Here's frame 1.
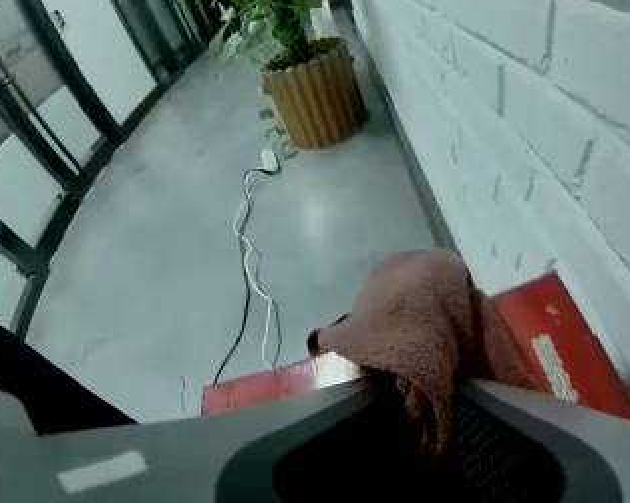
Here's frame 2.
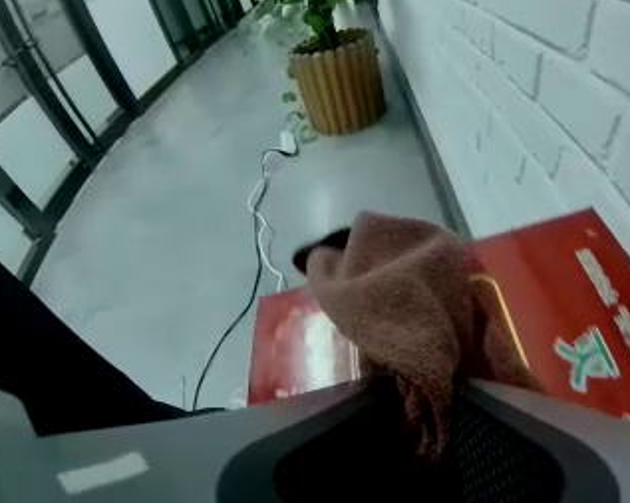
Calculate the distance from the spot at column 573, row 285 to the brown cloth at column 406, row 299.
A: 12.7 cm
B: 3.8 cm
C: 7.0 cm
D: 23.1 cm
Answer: C
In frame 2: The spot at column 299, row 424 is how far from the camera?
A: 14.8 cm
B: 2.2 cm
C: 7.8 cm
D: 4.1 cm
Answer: C
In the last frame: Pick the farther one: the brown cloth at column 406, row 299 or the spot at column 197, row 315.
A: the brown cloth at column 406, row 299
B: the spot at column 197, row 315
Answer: B
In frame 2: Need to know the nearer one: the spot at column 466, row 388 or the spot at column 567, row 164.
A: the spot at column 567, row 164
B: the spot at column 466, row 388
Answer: B
